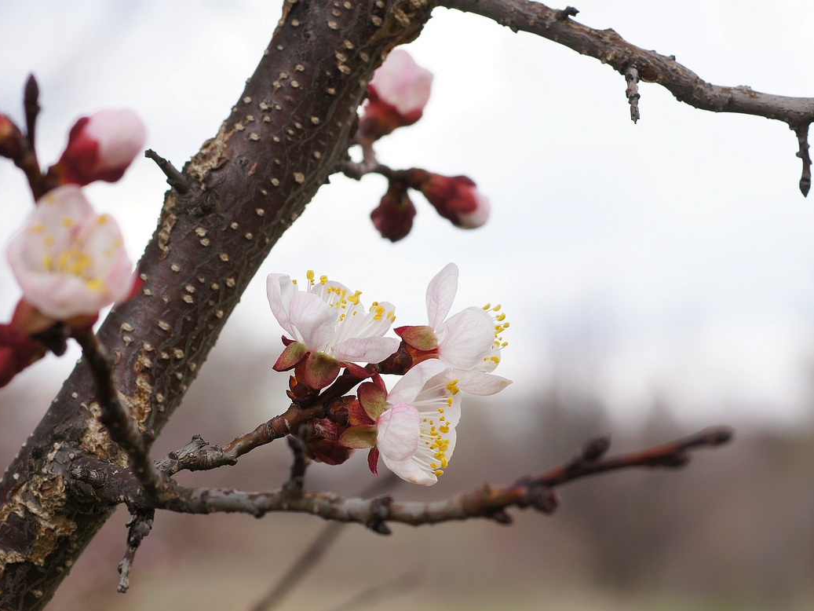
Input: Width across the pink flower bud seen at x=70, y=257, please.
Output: Approximately 17 millimetres.
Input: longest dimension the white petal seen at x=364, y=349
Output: Roughly 13 millimetres.
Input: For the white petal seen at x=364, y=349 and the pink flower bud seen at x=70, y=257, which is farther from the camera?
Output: Probably the white petal.
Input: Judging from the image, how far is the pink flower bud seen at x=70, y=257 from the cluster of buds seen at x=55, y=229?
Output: It's about 4 millimetres.
